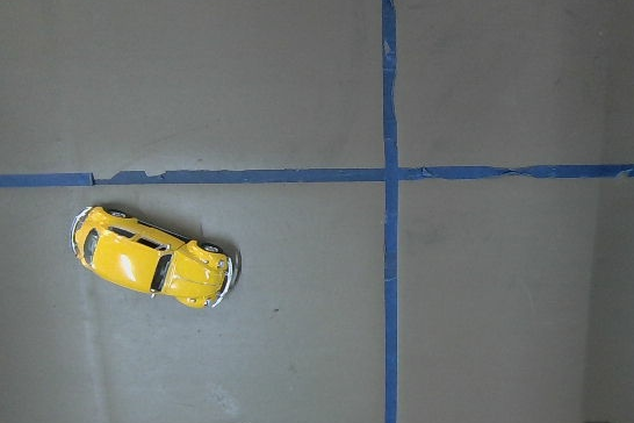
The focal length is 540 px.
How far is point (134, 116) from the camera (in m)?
0.409
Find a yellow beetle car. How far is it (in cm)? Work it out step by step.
Location: (141, 256)
Edges: (138, 290), (160, 229)
Size in pixels = √((160 - 138)² + (290 - 229)²) = 65 px
True size ≈ 4.9 cm
Depth = focal length × true size / size in pixels = 540 × 4.9 / 65 = 40.7 cm
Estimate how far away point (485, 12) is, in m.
0.388
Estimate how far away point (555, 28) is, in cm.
39.0
